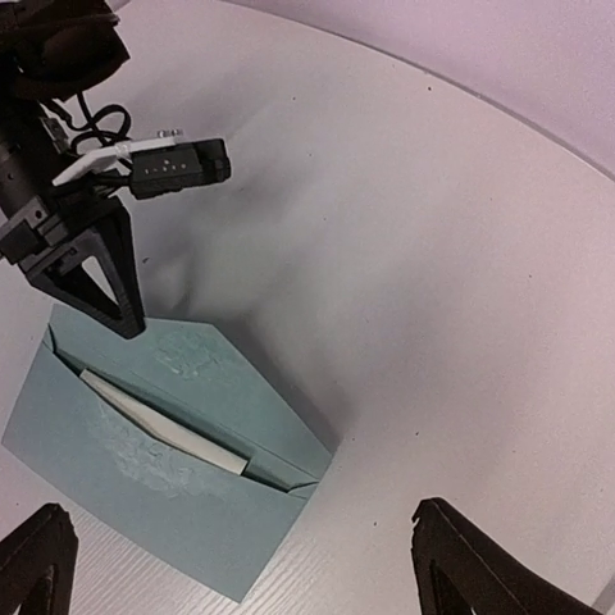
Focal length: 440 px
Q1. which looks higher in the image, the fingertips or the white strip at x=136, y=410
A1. The white strip at x=136, y=410 is higher in the image.

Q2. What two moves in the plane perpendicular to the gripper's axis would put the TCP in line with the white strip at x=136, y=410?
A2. You'd move 0.080 meters to the left and 0.124 meters down.

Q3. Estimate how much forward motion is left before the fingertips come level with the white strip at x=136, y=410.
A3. Looks like 0.194 meters.

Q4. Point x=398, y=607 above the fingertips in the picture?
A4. No.

